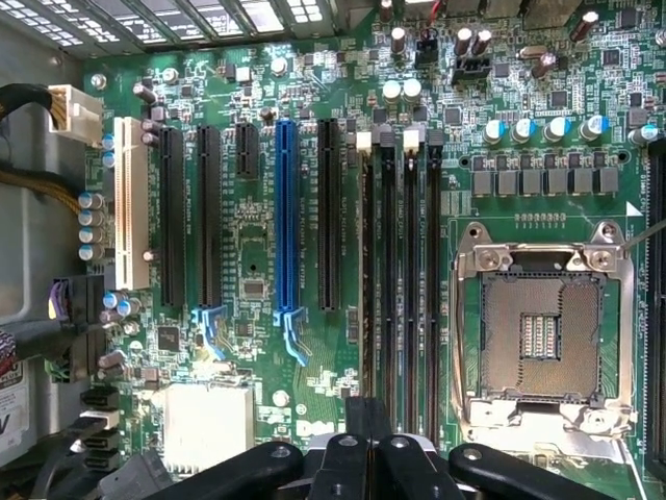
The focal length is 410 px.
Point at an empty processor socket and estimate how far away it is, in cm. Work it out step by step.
Position in the image: (541, 333)
Edges: (539, 398), (543, 275)
Span in pixels = √((543 − 539)² + (398 − 275)²) = 123 px
Physical span ≈ 5.6 cm
Distance = focal length × physical span ÷ span in pixels = 410 × 5.6 ÷ 123 = 18.7 cm
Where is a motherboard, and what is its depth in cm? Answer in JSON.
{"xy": [260, 260], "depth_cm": 20.7}
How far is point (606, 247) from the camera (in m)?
0.175
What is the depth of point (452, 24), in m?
0.188
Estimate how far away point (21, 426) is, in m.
0.198
